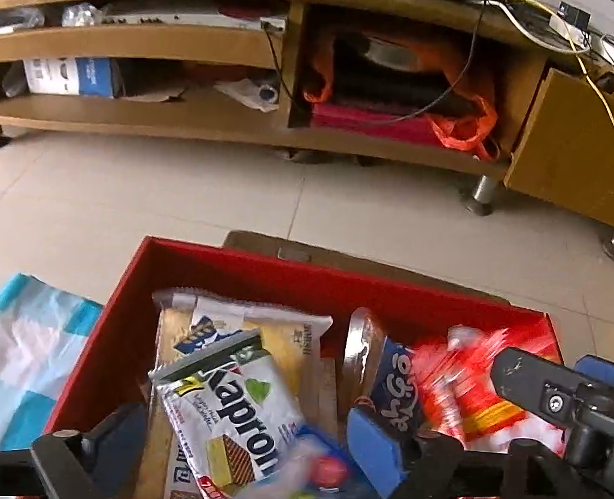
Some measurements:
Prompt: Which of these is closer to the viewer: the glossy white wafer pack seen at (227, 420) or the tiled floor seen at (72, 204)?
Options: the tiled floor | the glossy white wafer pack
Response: the glossy white wafer pack

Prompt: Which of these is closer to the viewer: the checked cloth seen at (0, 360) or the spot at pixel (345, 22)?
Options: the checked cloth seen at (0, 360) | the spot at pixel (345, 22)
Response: the checked cloth seen at (0, 360)

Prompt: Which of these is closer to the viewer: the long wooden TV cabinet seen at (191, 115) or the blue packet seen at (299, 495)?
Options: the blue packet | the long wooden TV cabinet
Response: the blue packet

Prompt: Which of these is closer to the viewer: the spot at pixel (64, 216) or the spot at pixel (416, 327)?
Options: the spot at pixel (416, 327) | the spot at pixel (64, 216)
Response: the spot at pixel (416, 327)

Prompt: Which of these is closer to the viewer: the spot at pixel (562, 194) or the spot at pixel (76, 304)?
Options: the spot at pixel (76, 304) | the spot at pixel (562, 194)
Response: the spot at pixel (76, 304)

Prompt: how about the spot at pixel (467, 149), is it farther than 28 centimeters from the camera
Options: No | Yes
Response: Yes

